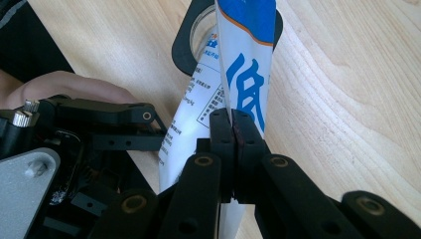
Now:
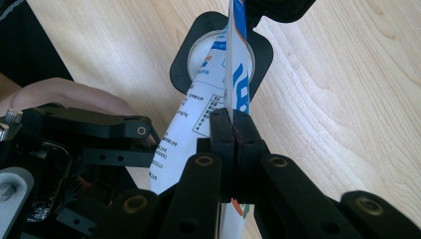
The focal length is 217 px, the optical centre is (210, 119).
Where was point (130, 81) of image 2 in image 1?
[133, 72]
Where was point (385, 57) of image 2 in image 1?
[409, 24]
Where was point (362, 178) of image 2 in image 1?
[390, 161]
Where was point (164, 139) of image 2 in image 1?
moved
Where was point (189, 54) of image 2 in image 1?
[191, 32]
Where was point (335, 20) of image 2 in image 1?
out of view
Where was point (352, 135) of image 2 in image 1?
[376, 114]
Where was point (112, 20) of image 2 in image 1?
[112, 10]
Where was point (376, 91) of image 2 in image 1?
[400, 63]
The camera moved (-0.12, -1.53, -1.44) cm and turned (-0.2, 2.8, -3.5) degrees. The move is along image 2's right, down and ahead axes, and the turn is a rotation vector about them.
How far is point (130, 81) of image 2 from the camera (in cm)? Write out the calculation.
Match in image 1: (133, 72)
Lens distortion: small
With the camera's turn undone = (133, 72) rotated by (0.2, -2.8, 3.5) degrees = (124, 65)
Disparity in y = 65 - 81 = -16 px
Pixels from centre = 65 - 119 = -54 px
Depth = (focal length * move down - pixels from centre * move ahead) / disparity = (217 * (-1.53) - (-54) * (-1.44)) / (-16) = (-332.01 - 77.76) / (-16) = -409.77 / (-16) = 25.6 cm
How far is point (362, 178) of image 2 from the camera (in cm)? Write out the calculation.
Match in image 1: (390, 161)
Lens distortion: small
With the camera's turn undone = (390, 161) rotated by (0.2, -2.8, 3.5) degrees = (370, 169)
Disparity in y = 169 - 178 = -9 px, too small to triangulate
Depth ~ 26.7 cm
